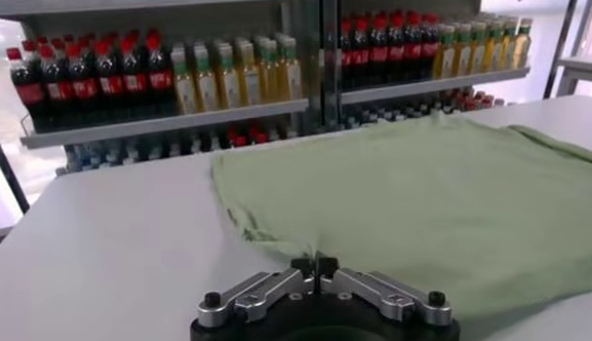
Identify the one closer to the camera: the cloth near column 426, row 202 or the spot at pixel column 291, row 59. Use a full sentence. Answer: Comparing the cloth near column 426, row 202 and the spot at pixel column 291, row 59, the smaller distance from the camera belongs to the cloth near column 426, row 202.
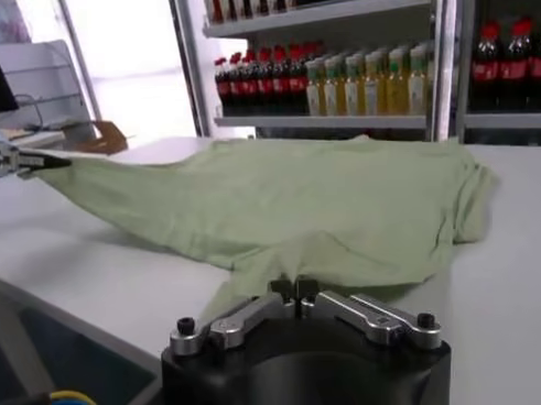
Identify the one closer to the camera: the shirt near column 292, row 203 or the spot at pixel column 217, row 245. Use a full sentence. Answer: Comparing the shirt near column 292, row 203 and the spot at pixel column 217, row 245, the smaller distance from the camera belongs to the spot at pixel column 217, row 245.
